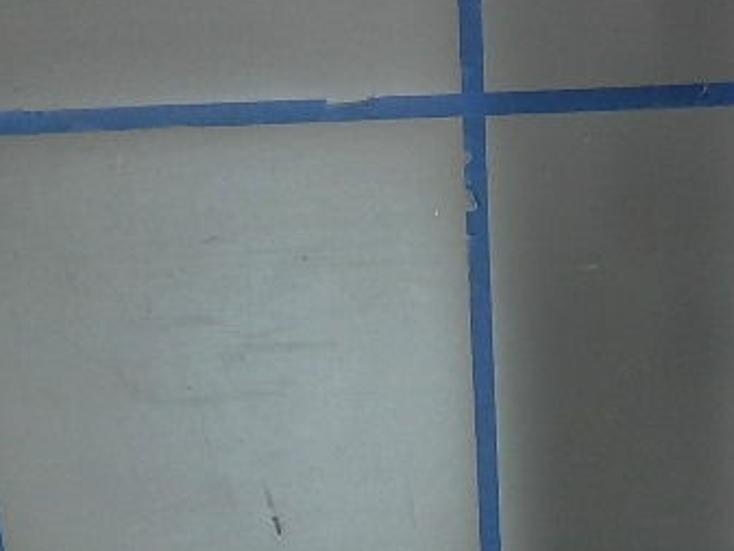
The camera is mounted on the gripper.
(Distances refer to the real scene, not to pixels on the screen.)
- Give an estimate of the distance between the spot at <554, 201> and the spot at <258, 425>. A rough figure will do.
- 17 centimetres
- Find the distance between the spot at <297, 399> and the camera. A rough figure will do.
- 48 centimetres
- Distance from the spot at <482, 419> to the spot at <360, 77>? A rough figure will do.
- 16 centimetres
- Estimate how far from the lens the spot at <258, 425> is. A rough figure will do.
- 48 centimetres
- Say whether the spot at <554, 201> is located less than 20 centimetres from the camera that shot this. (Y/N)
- N
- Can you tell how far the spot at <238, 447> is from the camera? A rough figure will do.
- 48 centimetres
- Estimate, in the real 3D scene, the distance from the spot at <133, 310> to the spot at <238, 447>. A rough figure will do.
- 8 centimetres
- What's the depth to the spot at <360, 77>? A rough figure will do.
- 45 centimetres
